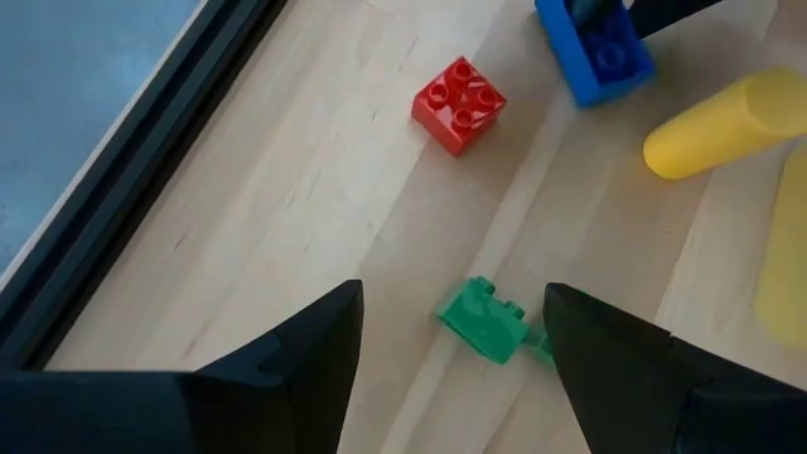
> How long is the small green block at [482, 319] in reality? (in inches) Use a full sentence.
The true length of the small green block at [482, 319], not its pixel size, is 1.3 inches.
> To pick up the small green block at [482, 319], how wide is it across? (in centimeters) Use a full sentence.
The breadth of the small green block at [482, 319] is about 2.2 centimeters.
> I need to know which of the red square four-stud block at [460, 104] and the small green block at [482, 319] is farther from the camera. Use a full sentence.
Measured from the camera, the farther of the red square four-stud block at [460, 104] and the small green block at [482, 319] is the red square four-stud block.
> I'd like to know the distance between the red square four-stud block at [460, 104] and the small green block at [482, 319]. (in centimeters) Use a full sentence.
Going straight from the red square four-stud block at [460, 104] to the small green block at [482, 319] covers 9.9 centimeters.
